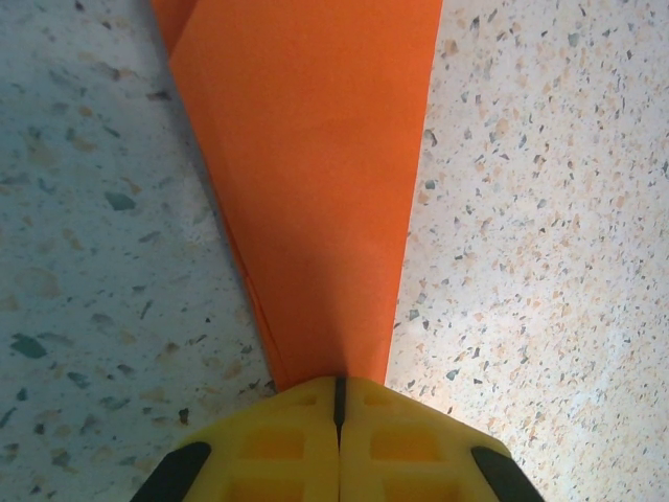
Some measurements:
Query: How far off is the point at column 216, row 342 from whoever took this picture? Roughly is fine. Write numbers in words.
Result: Seventy-eight millimetres.
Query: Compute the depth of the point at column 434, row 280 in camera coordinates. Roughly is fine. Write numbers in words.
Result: One hundred two millimetres.
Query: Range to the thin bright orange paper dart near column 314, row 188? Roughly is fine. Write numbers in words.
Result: Seventy-six millimetres.
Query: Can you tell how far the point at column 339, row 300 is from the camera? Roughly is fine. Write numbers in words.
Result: Eighty-five millimetres.
